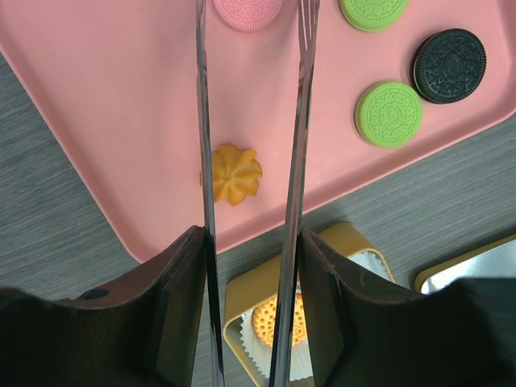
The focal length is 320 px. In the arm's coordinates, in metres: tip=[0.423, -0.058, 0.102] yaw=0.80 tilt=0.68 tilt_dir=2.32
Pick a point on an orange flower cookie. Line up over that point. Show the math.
Orange flower cookie: at (237, 172)
Spot straight below the gripper: (248, 198)
Gap right in the picture ≈ -0.007 m
Gap up in the picture ≈ 0.020 m
Picture right, in the arm's axes = (cos(yaw), sin(yaw)) = (cos(0.80), sin(0.80)) = (0.697, 0.717)
Picture up, in the arm's axes = (-sin(yaw), cos(yaw)) = (-0.717, 0.697)
Move = gap right × picture right + gap up × picture up = -0.007 × (0.697, 0.717) + 0.020 × (-0.717, 0.697) = (-0.019, 0.009) m
Target = tip + move = (0.423, -0.058) + (-0.019, 0.009) = (0.404, -0.049) m
Distance to move = √((-0.019)² + 0.009²) = 0.021 m
Already lined up (within 0.02 m)? 0.021 ≥ 0.02, so no
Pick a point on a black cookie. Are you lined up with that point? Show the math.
Black cookie: at (450, 60)
Spot straight below the gripper: (248, 198)
Gap right in the picture ≈ 0.130 m
Gap up in the picture ≈ 0.093 m
Picture right, in the arm's axes = (cos(yaw), sin(yaw)) = (cos(0.80), sin(0.80)) = (0.697, 0.717)
Picture up, in the arm's axes = (-sin(yaw), cos(yaw)) = (-0.717, 0.697)
Move = gap right × picture right + gap up × picture up = 0.130 × (0.697, 0.717) + 0.093 × (-0.717, 0.697) = (0.024, 0.158) m
Target = tip + move = (0.423, -0.058) + (0.024, 0.158) = (0.447, 0.100) m
Distance to move = √(0.024² + 0.158²) = 0.160 m
Lined up (within 0.02 m)? 0.160 ≥ 0.02, so no
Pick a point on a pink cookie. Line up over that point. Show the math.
Pink cookie: at (244, 15)
Spot straight below the gripper: (248, 198)
Gap right in the picture ≈ -0.002 m
Gap up in the picture ≈ 0.120 m
Picture right, in the arm's axes = (cos(yaw), sin(yaw)) = (cos(0.80), sin(0.80)) = (0.697, 0.717)
Picture up, in the arm's axes = (-sin(yaw), cos(yaw)) = (-0.717, 0.697)
Move = gap right × picture right + gap up × picture up = -0.002 × (0.697, 0.717) + 0.120 × (-0.717, 0.697) = (-0.087, 0.082) m
Target = tip + move = (0.423, -0.058) + (-0.087, 0.082) = (0.336, 0.024) m
Distance to move = √((-0.087)² + 0.082²) = 0.120 m
Already lined up (within 0.02 m)? 0.120 ≥ 0.02, so no
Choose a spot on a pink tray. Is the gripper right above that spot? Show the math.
Pink tray: at (105, 68)
Spot straight below the gripper: (248, 198)
Gap right in the picture ≈ -0.092 m
Gap up in the picture ≈ 0.088 m
Picture right, in the arm's axes = (cos(yaw), sin(yaw)) = (cos(0.80), sin(0.80)) = (0.697, 0.717)
Picture up, in the arm's axes = (-sin(yaw), cos(yaw)) = (-0.717, 0.697)
Move = gap right × picture right + gap up × picture up = -0.092 × (0.697, 0.717) + 0.088 × (-0.717, 0.697) = (-0.127, -0.005) m
Target = tip + move = (0.423, -0.058) + (-0.127, -0.005) = (0.296, -0.063) m
Distance to move = √((-0.127)² + (-0.005)²) = 0.127 m
Lined up (within 0.02 m)? 0.127 ≥ 0.02, so no
